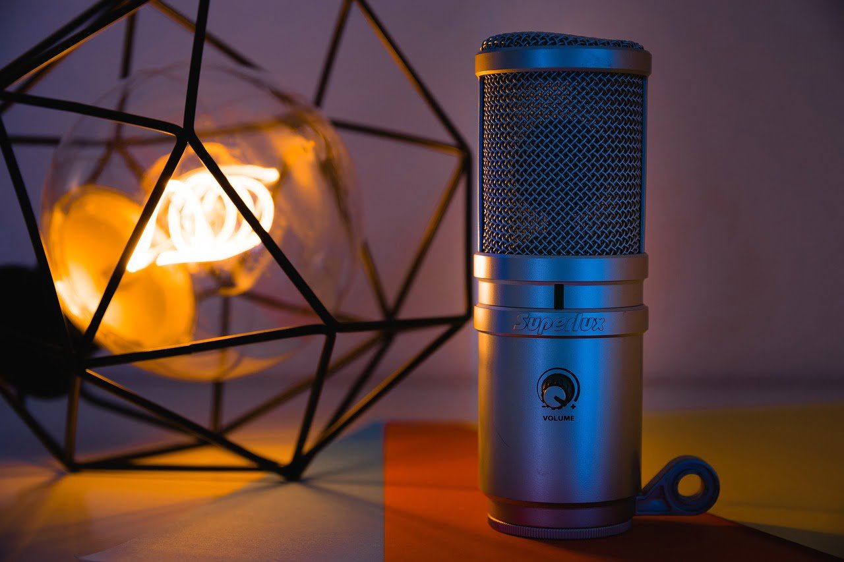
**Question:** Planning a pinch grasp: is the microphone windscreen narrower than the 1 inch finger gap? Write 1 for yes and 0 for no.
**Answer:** 0

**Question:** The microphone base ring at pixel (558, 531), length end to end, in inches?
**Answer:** Roughly 2 inches at its longest.

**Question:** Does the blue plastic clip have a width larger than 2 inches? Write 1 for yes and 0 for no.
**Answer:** 0

